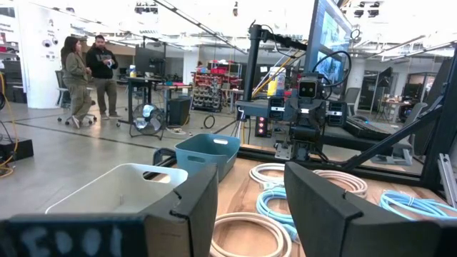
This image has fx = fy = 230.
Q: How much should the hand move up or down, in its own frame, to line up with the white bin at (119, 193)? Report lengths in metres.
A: 0.208 down
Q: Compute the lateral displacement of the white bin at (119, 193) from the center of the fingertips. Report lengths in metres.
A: 0.225 left
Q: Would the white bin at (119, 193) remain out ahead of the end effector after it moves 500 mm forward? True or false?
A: false
